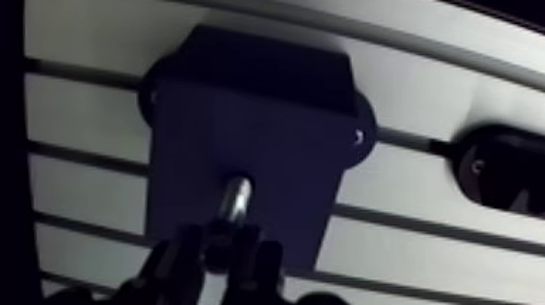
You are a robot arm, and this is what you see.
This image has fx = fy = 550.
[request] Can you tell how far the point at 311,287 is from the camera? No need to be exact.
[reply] approximately 13in
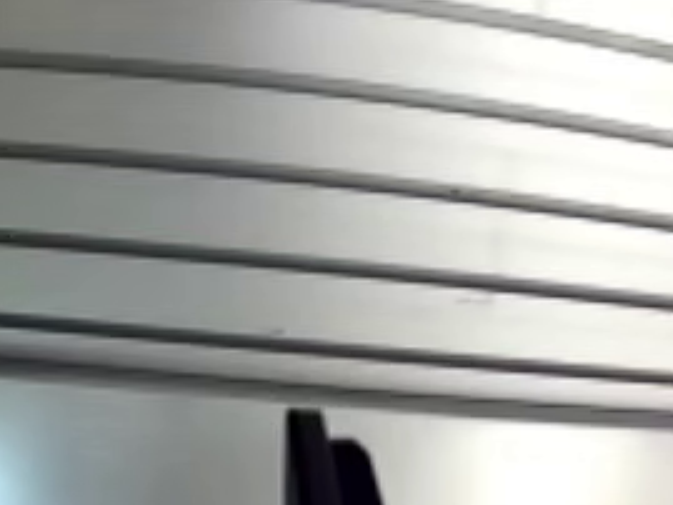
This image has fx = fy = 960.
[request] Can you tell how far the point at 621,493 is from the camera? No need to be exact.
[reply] approximately 24in
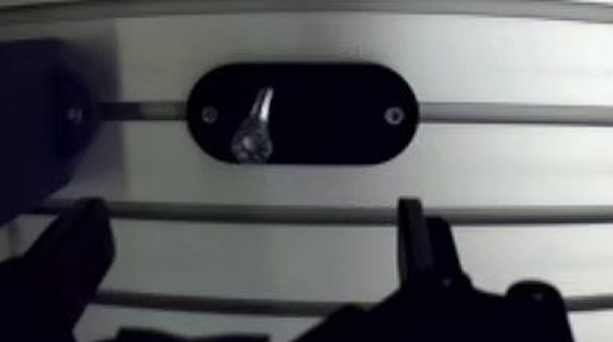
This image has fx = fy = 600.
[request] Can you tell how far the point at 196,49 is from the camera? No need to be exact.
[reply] approximately 11in
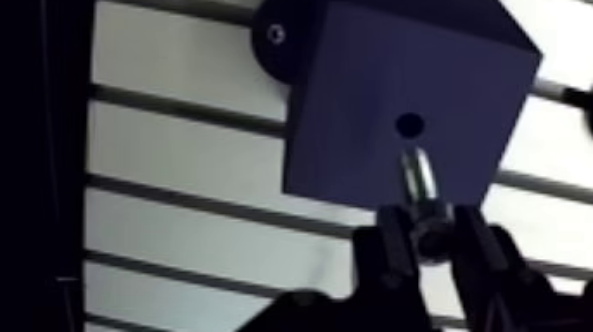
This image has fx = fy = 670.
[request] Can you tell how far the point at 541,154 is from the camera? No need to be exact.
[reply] approximately 12in
